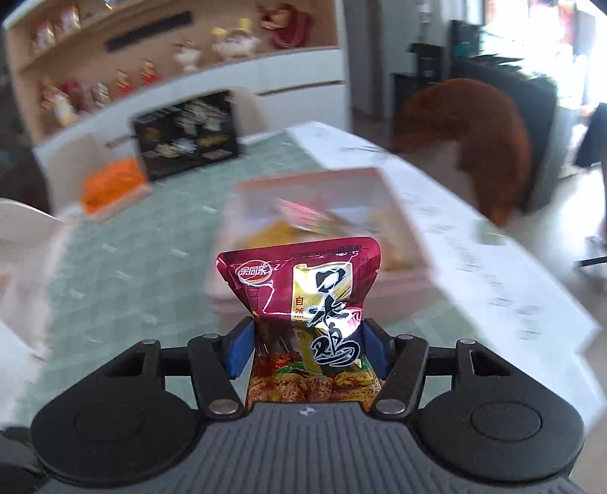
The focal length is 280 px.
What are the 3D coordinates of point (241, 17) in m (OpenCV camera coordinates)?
(-0.350, -1.267, 1.070)

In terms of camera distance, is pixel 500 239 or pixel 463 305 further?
pixel 500 239

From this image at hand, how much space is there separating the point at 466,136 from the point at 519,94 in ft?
3.790

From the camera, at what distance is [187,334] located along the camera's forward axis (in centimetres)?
27.6

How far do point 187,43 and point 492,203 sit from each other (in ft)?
5.038

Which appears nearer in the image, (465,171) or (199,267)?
(199,267)

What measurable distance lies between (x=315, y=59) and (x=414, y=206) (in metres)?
1.184

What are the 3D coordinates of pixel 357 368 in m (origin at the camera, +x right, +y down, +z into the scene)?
(0.023, 0.050, 0.120)

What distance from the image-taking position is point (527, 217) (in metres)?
1.539

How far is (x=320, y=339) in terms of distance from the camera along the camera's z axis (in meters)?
0.124

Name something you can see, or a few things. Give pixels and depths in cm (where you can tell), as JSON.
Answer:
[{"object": "brown chair", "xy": [473, 140], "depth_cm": 71.0}, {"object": "black box", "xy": [189, 136], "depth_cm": 53.1}, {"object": "open pink box", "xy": [414, 262]}, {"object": "orange box", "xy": [114, 182], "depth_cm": 46.8}]

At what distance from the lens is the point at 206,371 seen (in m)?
0.069

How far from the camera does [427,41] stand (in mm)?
1647

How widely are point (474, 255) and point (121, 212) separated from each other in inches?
24.54

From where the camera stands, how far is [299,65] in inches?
45.36

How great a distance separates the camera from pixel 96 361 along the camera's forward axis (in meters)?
0.251

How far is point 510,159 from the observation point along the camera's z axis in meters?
0.645

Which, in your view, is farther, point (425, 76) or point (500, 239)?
point (425, 76)
